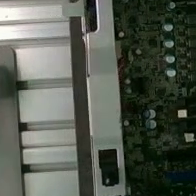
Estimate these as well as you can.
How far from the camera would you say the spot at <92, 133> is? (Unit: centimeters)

Its depth is about 21.4 centimeters.

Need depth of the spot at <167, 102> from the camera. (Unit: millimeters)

The spot at <167, 102> sits about 363 millimeters away.

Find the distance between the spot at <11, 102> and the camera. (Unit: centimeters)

It's roughly 37.7 centimeters from the lens.

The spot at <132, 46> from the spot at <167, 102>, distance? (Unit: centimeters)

Roughly 6.0 centimeters in a straight line.

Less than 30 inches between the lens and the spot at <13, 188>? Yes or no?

yes

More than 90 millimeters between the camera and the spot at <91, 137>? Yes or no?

yes

